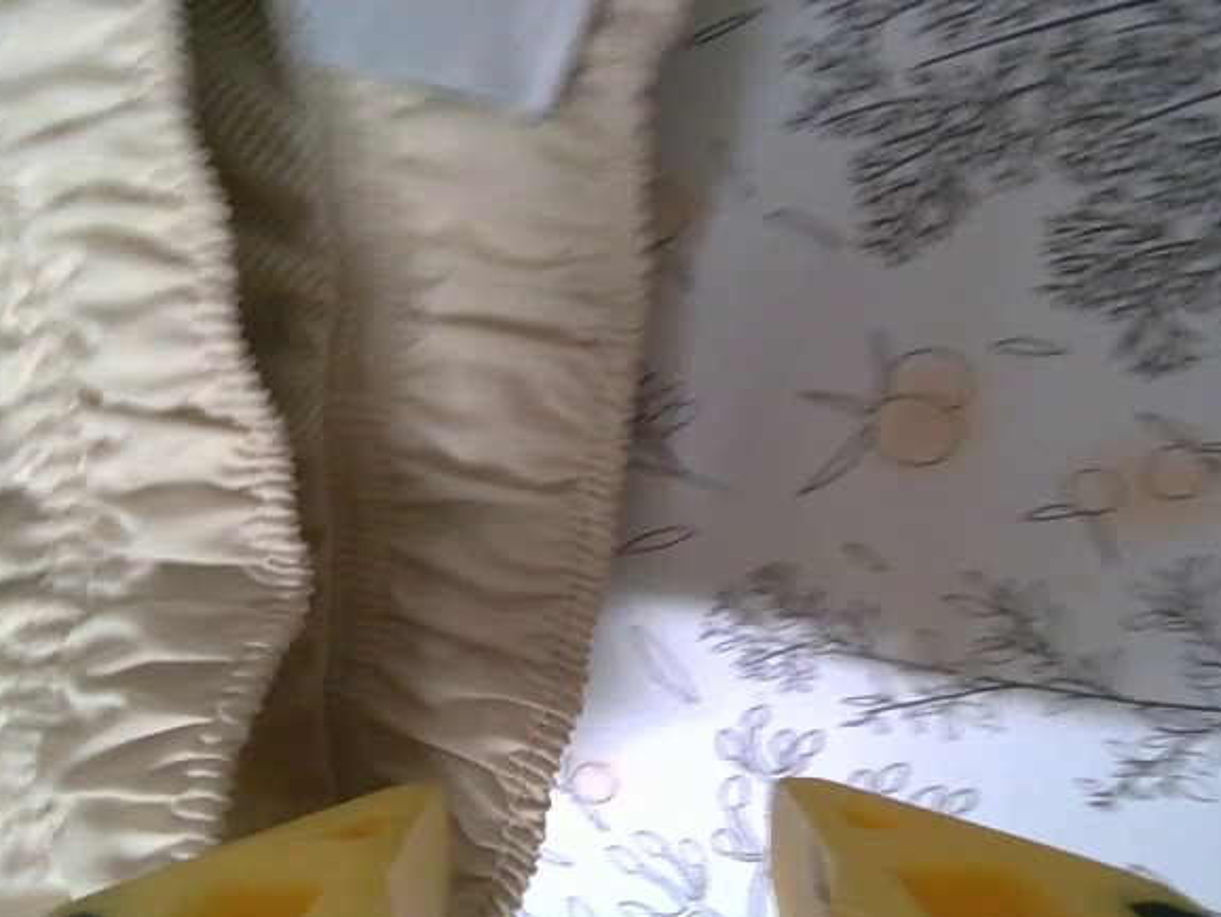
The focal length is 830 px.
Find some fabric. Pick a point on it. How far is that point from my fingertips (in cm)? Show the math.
Where the fingertips would meet: pixel (610, 820), depth ≈ 9.3 cm
Fabric: pixel (497, 233), depth ≈ 9.9 cm
Ahead = object depth − fingertip depth = 9.9 − 9.3 = 0.6 cm
Right of the fingertips ≈ -1.4 cm
Down from the fingertips ≈ -6.8 cm
Total distance = √(ahead² + right² + down²) = √(0.6² + (-1.4)² + (-6.8)²) = 7.0 cm
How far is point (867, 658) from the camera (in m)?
0.112
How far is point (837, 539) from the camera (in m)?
0.110
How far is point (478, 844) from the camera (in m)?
0.102
